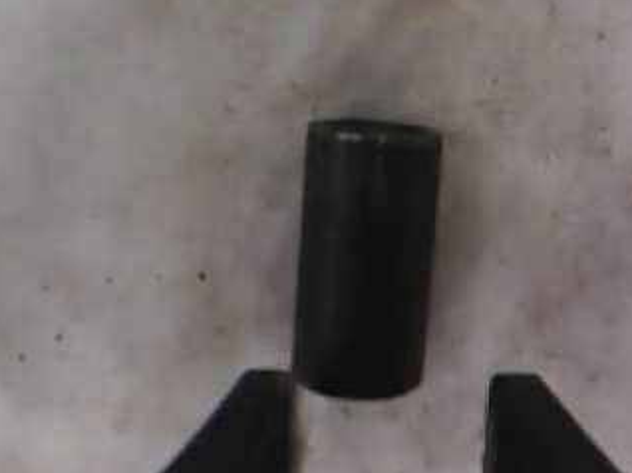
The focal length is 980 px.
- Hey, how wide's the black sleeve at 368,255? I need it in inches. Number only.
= 0.7
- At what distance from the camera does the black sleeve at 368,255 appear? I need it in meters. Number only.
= 0.122
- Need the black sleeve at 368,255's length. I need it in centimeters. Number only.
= 3.6
